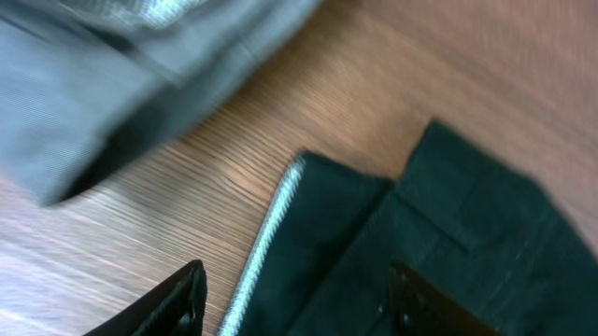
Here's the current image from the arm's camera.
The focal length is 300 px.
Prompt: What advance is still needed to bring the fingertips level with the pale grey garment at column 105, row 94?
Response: 17 mm

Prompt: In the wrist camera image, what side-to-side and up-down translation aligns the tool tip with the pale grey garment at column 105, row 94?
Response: Left by 56 mm, up by 53 mm

